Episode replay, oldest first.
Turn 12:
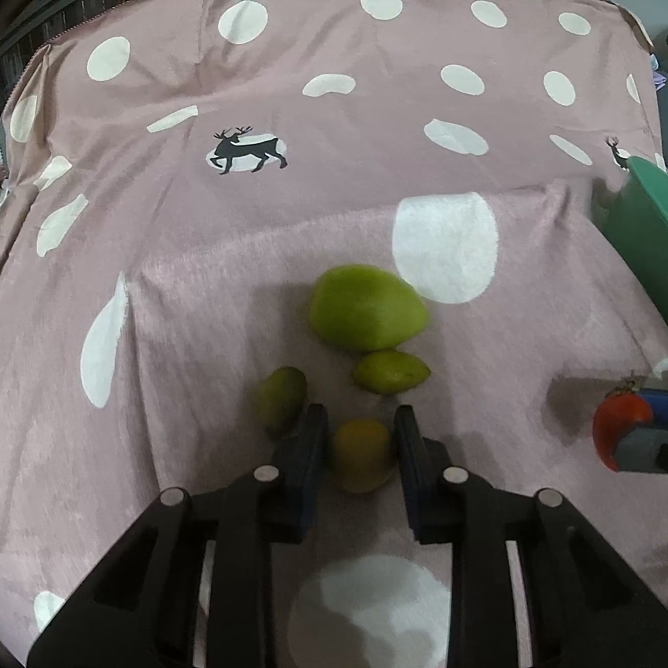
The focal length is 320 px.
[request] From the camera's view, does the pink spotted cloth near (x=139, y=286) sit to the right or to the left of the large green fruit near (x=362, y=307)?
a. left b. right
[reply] a. left
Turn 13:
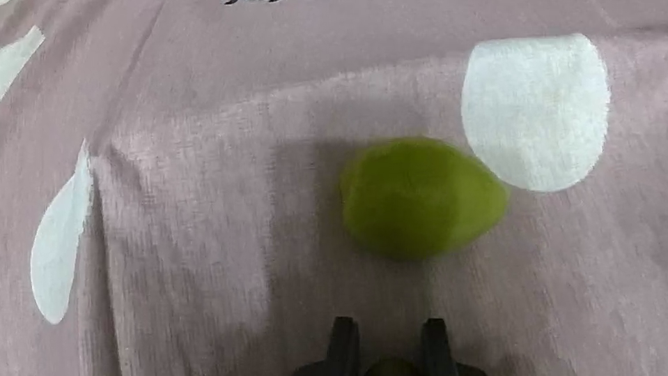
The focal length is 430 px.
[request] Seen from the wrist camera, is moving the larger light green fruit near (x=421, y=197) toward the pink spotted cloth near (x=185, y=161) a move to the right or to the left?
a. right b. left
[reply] b. left
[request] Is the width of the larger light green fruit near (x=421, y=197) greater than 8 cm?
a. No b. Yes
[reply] a. No
